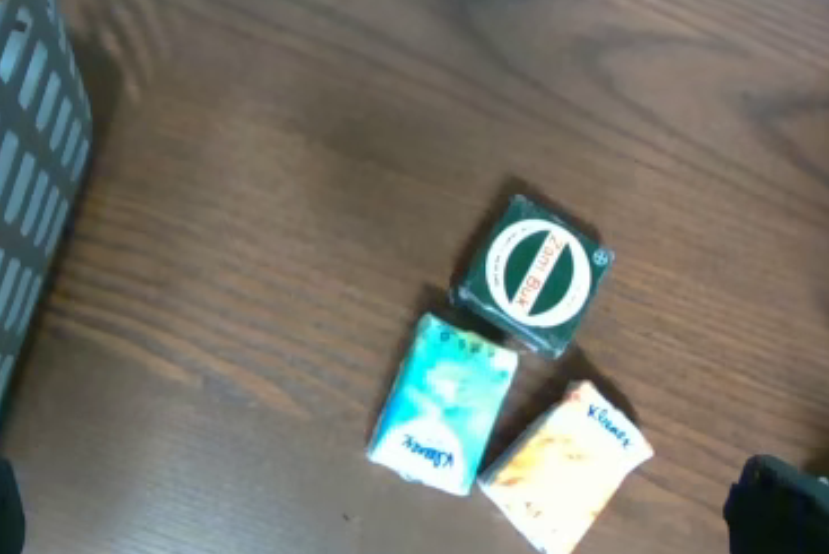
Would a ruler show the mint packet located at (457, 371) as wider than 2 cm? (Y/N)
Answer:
Y.
